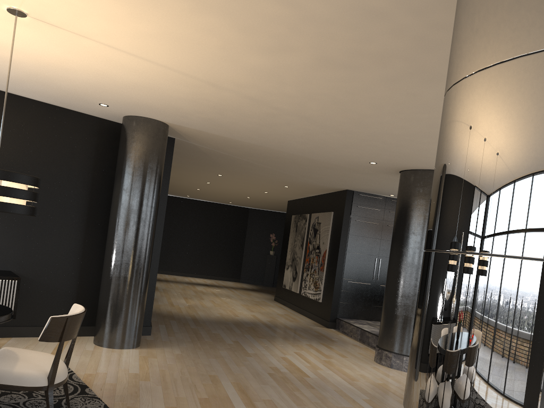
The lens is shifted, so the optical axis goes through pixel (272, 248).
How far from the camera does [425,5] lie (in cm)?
237

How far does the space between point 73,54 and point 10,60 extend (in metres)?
0.75

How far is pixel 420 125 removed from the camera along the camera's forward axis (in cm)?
438

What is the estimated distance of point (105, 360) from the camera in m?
4.97

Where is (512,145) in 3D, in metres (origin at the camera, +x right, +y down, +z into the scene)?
(0.71, -0.30, 1.37)

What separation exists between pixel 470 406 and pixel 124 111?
4.99 m

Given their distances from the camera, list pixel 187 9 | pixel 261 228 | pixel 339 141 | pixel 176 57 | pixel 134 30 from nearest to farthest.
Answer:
pixel 187 9 → pixel 134 30 → pixel 176 57 → pixel 339 141 → pixel 261 228

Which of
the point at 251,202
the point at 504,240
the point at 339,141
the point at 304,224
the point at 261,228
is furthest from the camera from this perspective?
the point at 261,228

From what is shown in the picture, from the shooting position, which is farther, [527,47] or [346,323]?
[346,323]

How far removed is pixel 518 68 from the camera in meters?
1.38

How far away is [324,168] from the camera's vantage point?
726 cm

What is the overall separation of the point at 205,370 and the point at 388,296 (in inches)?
112

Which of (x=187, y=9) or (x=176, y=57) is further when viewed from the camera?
(x=176, y=57)

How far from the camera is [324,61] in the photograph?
323 cm

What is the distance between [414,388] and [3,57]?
424 centimetres

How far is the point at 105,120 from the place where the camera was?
5.84 metres

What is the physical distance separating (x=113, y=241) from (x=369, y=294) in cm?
549

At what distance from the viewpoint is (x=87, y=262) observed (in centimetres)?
586

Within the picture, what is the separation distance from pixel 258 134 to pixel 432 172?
2.44 metres

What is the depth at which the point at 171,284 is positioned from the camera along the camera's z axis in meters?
13.3

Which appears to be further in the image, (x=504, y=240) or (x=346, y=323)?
(x=346, y=323)

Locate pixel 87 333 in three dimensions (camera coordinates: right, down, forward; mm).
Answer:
(-2321, 1064, 5913)

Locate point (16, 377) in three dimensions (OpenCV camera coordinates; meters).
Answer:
(-1.64, 0.83, 3.00)
